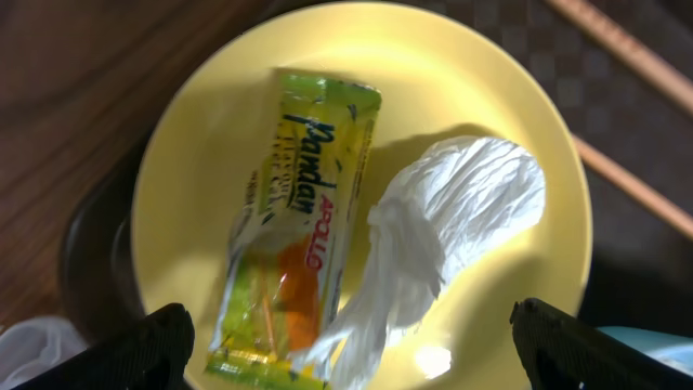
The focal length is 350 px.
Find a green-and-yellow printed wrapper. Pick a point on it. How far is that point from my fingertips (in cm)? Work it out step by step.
Where the fingertips would meet: at (345, 320), depth ≈ 9.5 cm
Green-and-yellow printed wrapper: at (295, 223), depth ≈ 14.2 cm
Forward = object depth - fingertip depth = 14.2 - 9.5 = 4.7 cm
Right of the fingertips ≈ -2.1 cm
Down from the fingertips ≈ -2.3 cm
Distance = √(forward² + right² + down²) = √(4.7² + (-2.1)² + (-2.3)²) = 5.6 cm
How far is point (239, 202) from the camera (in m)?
0.16
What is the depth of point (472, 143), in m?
0.14
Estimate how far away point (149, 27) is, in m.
0.17
